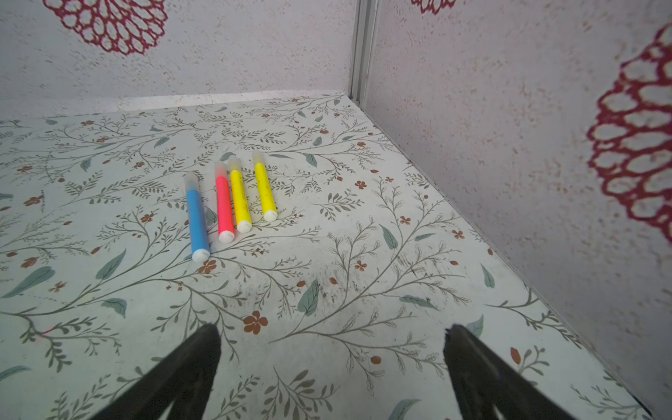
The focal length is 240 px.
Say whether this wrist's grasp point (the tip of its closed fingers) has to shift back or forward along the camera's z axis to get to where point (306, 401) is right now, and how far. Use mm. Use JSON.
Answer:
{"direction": "forward", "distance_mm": 71}

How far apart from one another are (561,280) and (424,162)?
248mm

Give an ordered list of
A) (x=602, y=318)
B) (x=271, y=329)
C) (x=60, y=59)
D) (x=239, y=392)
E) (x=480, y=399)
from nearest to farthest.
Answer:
1. (x=480, y=399)
2. (x=239, y=392)
3. (x=271, y=329)
4. (x=602, y=318)
5. (x=60, y=59)

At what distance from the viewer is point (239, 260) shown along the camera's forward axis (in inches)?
9.43

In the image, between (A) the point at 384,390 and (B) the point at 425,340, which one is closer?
(A) the point at 384,390

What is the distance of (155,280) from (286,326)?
0.132 m

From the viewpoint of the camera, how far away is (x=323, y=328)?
199 millimetres

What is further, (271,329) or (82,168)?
(82,168)

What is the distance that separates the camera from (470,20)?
0.308 meters

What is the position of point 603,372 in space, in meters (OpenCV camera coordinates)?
(0.216, 0.126, 0.187)

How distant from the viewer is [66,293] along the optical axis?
207mm

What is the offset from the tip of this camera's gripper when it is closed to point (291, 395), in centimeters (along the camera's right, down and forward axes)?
(-2.9, 7.7, 7.2)

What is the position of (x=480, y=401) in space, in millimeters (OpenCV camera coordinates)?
(49, 62, 78)

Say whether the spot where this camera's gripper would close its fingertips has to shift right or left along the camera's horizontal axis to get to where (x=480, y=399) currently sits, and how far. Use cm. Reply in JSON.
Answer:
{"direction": "right", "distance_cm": 5.0}

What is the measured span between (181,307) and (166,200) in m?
0.145

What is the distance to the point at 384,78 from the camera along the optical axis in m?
0.512

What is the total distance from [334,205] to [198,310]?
17.5cm

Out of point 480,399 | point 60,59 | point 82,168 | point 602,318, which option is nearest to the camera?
point 480,399

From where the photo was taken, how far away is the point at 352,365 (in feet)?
0.595

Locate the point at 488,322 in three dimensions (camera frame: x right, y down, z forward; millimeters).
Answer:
(138, 99, 210)

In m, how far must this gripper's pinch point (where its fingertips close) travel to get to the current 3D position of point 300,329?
0.117

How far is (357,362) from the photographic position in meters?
0.183

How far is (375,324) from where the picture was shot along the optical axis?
8.01 inches

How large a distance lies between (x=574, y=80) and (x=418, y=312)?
0.832ft

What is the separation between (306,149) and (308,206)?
0.127 meters

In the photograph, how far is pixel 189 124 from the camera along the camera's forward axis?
425 mm

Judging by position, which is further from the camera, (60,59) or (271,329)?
(60,59)
